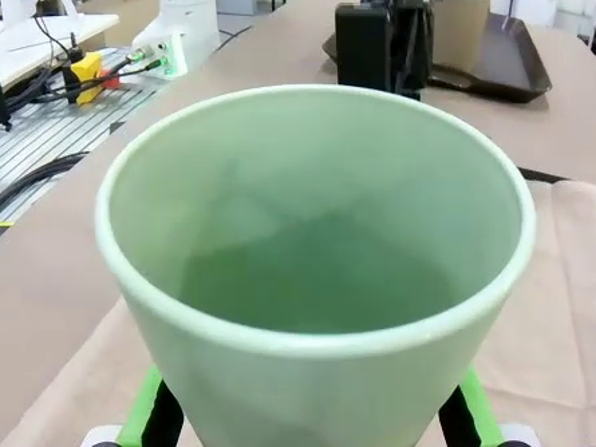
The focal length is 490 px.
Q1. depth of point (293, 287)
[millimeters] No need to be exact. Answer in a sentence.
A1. The picture puts point (293, 287) at a depth of 142 millimetres.

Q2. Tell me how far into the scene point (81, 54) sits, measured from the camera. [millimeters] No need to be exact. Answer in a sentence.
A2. Point (81, 54) is at a depth of 821 millimetres.

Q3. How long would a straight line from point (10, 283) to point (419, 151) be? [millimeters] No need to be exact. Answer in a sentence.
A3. The real-world distance between point (10, 283) and point (419, 151) is approximately 304 millimetres.

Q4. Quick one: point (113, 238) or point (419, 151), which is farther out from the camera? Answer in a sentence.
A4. Seen from the camera, of point (419, 151) and point (113, 238) the further one is point (419, 151).

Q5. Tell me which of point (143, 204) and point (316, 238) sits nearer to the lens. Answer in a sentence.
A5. For point (143, 204) versus point (316, 238), closer to the camera is point (143, 204).

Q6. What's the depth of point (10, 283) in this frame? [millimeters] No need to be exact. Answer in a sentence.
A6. Point (10, 283) is at a depth of 298 millimetres.

